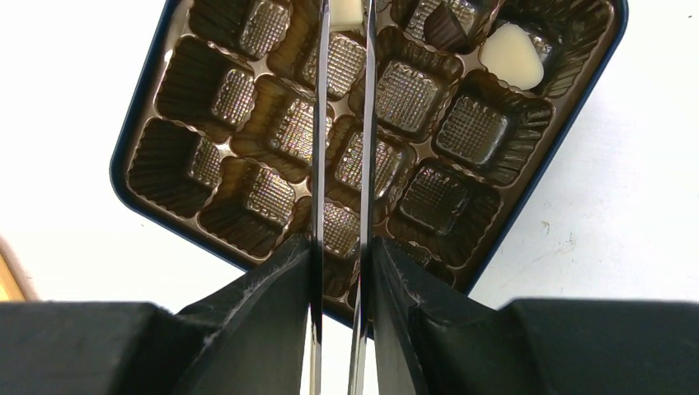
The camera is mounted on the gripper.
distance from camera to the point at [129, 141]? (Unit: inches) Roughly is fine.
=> About 7 in
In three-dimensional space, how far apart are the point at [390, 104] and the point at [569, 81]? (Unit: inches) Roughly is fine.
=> About 3 in
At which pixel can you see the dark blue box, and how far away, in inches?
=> [139, 202], 7 in
